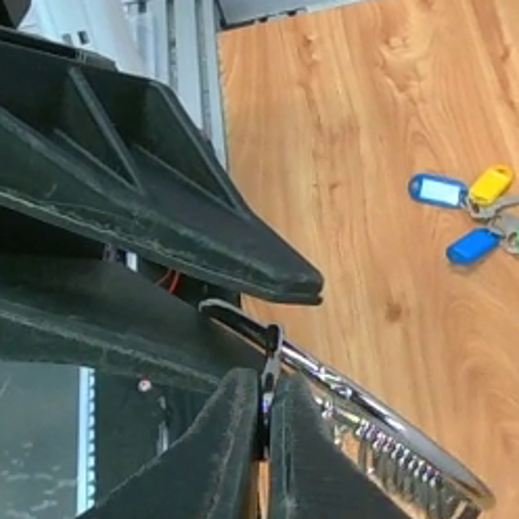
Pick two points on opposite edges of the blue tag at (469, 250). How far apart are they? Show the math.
Actual size ~ 4.0 cm
Opposite edges: (453, 261), (495, 233)
Size in the image = sqrt((495 - 453)**2 + (261 - 233)**2) = 50 px
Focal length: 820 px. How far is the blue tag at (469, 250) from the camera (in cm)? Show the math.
Distance from the camera = focal length * actual size / size in the image = 820 * 4.0 / 50 = 65.6 cm
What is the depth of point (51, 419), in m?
0.615
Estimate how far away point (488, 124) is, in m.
0.689
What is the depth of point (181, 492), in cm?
8.9
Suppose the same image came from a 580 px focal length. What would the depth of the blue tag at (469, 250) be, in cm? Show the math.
Distance from the camera = focal length * actual size / size in the image = 580 * 4.0 / 50 = 46.4 cm
